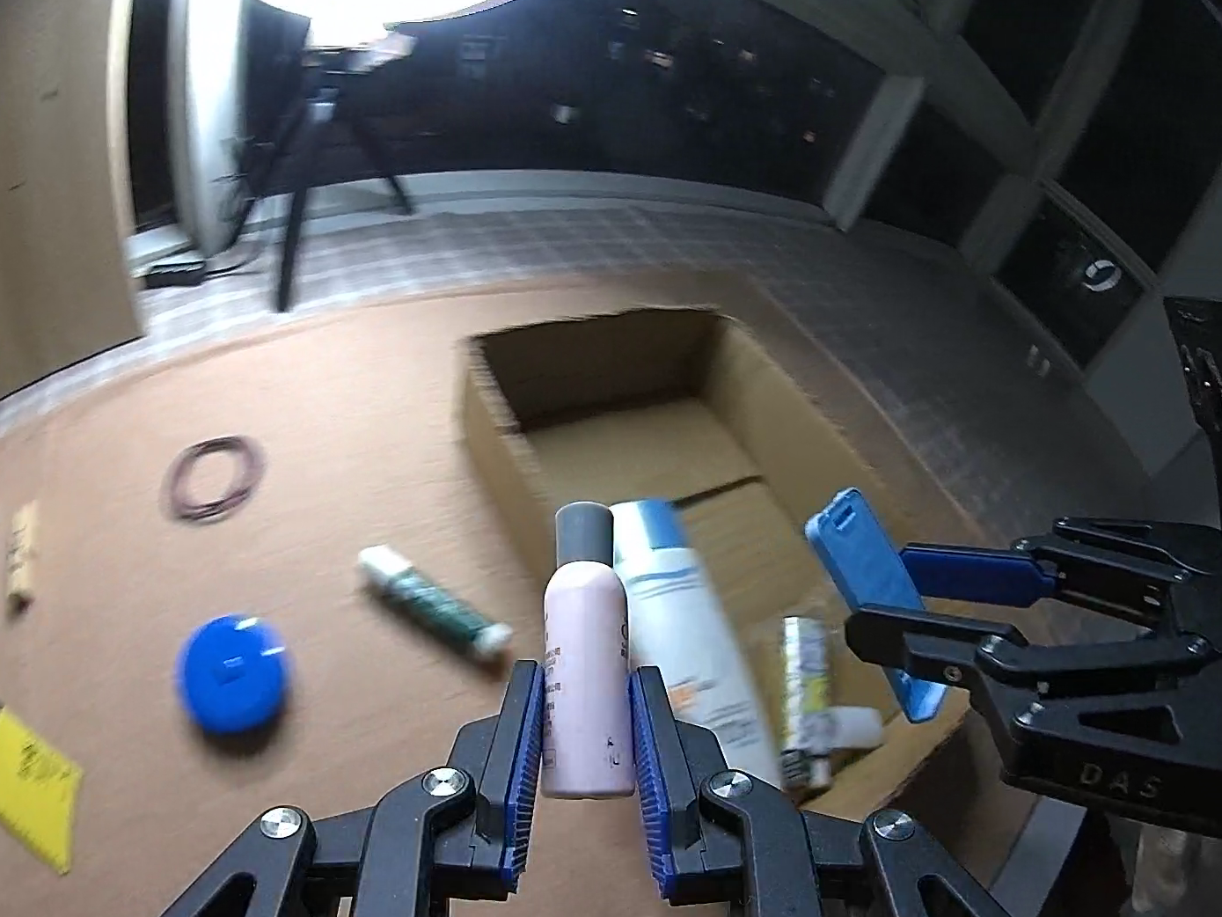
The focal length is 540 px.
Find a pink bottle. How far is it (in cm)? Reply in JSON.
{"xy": [586, 667], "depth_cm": 11.1}
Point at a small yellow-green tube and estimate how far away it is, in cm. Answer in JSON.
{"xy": [804, 667], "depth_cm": 23.3}
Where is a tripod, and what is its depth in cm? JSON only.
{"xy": [303, 192], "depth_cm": 28.2}
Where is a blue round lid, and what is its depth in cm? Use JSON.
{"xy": [232, 671], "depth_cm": 17.7}
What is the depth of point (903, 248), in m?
0.849
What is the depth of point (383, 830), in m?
0.064
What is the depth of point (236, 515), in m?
0.226
